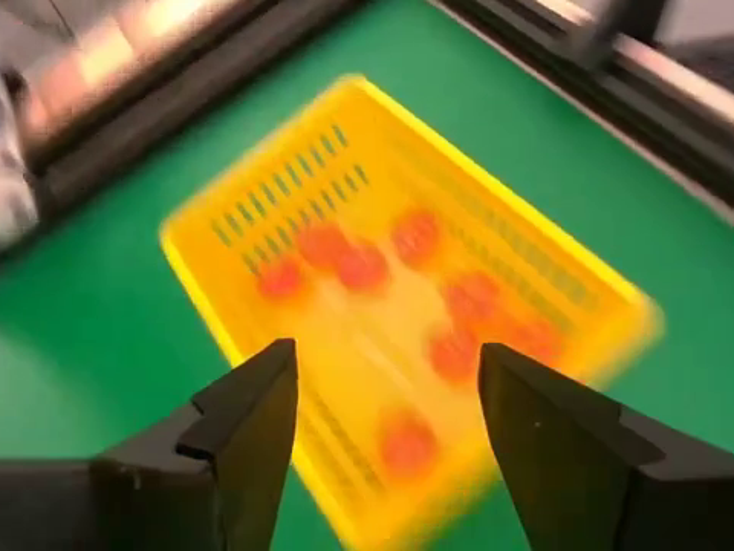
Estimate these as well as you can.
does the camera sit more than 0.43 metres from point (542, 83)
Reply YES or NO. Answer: NO.
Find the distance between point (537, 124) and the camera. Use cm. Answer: 25.7 centimetres.
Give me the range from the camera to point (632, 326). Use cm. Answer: 14.7 centimetres.
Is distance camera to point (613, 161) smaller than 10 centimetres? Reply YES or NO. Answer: NO.
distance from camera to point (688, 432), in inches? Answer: 7.2 inches.
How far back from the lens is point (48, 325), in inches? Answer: 11.4 inches.
